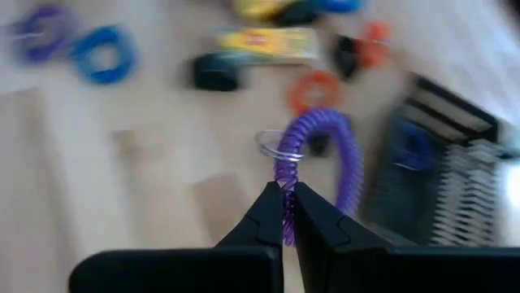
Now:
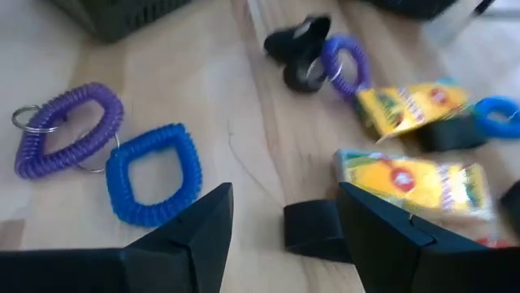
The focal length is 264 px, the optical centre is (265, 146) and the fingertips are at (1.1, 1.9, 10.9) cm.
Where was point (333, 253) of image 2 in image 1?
[219, 83]
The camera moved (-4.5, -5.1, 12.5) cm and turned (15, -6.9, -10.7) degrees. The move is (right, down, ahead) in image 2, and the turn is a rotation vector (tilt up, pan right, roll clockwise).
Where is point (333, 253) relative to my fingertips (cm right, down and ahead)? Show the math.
In image 1: (219, 83)
Lens distortion: small
Without the rotation = (219, 83) rotated by (-15, 6.9, 10.7) degrees = (258, 149)
Shift in y = 149 - 253 = -104 px
Pixels from centre = 149 - 146 = 3 px
Depth = (focal length · move down - pixels from centre · move ahead) / shift = (264 · (-5.1) - 3 · 12.5) / (-104) = (-1346.4 - 37.5) / (-104) = -1383.9 / (-104) = 13.3 cm
Right of the camera = (x - centre x) · depth / focal length = (333 - 265) · 13.3 / 264 = 3.4 cm
Down from the camera = (y - centre y) · depth / focal length = (253 - 146) · 13.3 / 264 = 5.4 cm
Offset = (right, down, depth) - fingertips = (3.4, 5.4, 13.3) - (1.1, 1.9, 10.9) = (2.3, 3.5, 2.4) cm
Would closing now pinch that exact spot? no
